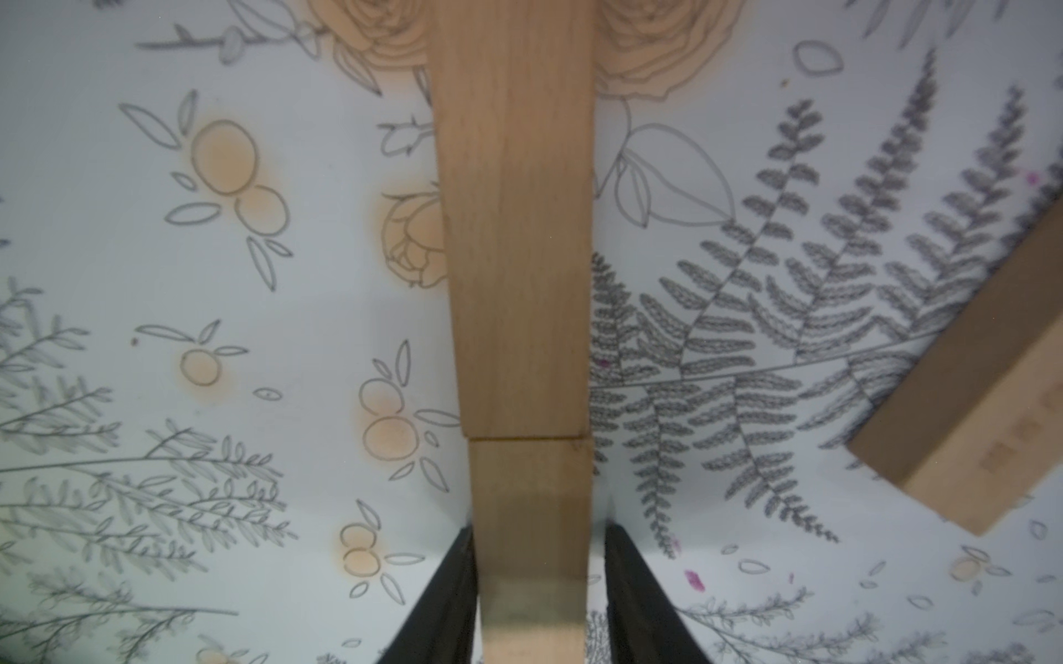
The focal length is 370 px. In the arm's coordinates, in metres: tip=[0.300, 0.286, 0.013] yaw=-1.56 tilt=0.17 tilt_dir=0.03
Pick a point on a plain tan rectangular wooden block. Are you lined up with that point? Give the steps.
Plain tan rectangular wooden block: pixel (511, 65)
Where the gripper would land: (539, 546)
Gap right in the image ≈ -0.005 m
Gap up in the image ≈ 0.096 m
Image right, in the arm's axes = (cos(yaw), sin(yaw)) = (cos(-1.56), sin(-1.56)) = (0.011, -1.000)
Image up, in the arm's axes = (-sin(yaw), cos(yaw)) = (1.000, 0.011)
Move = gap right × image right + gap up × image up = -0.005 × (0.011, -1.000) + 0.096 × (1.000, 0.011) = (0.096, 0.006) m
Target = tip + move = (0.300, 0.286) + (0.096, 0.006) = (0.396, 0.292) m
Length of the move = √(0.096² + 0.006²) = 0.096 m
Lined up (within 0.02 m)? 0.096 ≥ 0.02, so no
